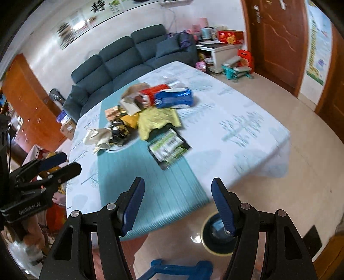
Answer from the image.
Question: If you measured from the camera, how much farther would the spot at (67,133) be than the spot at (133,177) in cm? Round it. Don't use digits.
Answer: One hundred forty-seven centimetres

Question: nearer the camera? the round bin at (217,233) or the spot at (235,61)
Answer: The round bin at (217,233)

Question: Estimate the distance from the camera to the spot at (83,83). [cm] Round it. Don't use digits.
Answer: One hundred fifty-eight centimetres

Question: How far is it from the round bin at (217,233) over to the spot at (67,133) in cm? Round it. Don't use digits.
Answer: Two hundred sixty-one centimetres

